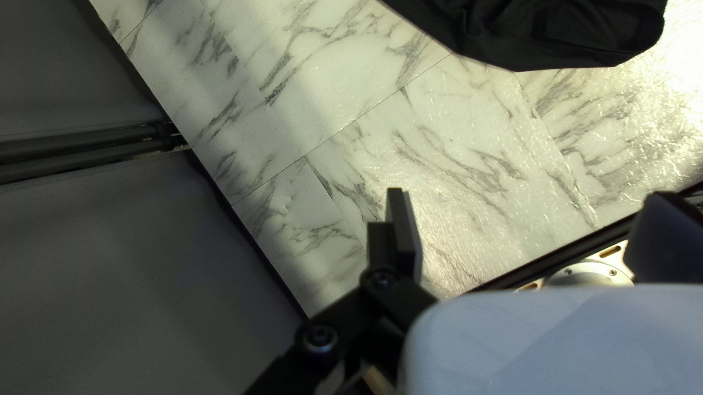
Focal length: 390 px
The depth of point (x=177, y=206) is 58.3 centimeters.
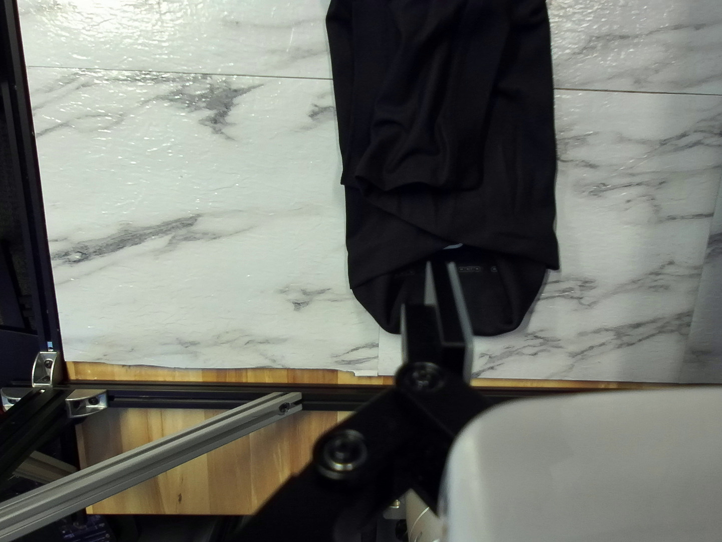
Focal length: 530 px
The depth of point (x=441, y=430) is 9.5 centimeters.
